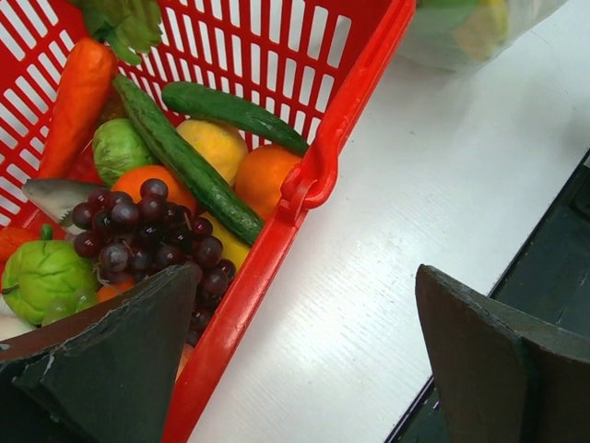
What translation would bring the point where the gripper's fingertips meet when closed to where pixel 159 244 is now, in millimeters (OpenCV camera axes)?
(-106, -3, 157)

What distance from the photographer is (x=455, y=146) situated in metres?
0.460

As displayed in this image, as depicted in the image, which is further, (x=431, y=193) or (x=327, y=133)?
(x=431, y=193)

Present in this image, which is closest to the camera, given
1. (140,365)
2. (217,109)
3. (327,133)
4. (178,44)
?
(140,365)

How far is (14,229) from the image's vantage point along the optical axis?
382 millimetres

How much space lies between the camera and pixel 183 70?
0.382m

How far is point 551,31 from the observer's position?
524mm

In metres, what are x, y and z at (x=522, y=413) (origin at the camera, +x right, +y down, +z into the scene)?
(0.043, 0.036, 0.072)

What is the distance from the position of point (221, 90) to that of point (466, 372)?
0.321 meters

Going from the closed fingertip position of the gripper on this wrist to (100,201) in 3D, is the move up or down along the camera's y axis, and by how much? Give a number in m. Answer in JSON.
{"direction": "up", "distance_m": 0.035}

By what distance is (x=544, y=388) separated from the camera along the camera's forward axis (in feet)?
0.217

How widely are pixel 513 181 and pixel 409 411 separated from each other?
27.5 cm

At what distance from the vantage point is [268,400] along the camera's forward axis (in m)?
0.363

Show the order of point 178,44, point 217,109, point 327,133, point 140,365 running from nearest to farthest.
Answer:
1. point 140,365
2. point 327,133
3. point 217,109
4. point 178,44

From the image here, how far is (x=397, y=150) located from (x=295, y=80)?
19.0 centimetres

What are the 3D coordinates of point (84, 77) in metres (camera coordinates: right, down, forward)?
(-0.190, -0.129, 0.365)

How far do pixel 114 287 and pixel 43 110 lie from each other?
0.667ft

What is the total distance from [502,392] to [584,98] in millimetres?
552

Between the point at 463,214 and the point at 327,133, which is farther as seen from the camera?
the point at 463,214

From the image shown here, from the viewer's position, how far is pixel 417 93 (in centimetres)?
48.5

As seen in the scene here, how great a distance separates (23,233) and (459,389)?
40.6cm

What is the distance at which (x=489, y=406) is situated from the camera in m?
0.086

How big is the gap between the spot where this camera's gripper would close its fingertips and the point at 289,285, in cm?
25.5

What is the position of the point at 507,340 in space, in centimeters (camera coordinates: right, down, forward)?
(4.3, 2.4, 7.9)

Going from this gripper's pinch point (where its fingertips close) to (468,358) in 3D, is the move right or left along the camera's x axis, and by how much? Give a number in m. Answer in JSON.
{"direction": "right", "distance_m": 0.040}

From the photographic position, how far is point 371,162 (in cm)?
45.1

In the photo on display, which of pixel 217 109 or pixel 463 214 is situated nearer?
pixel 217 109
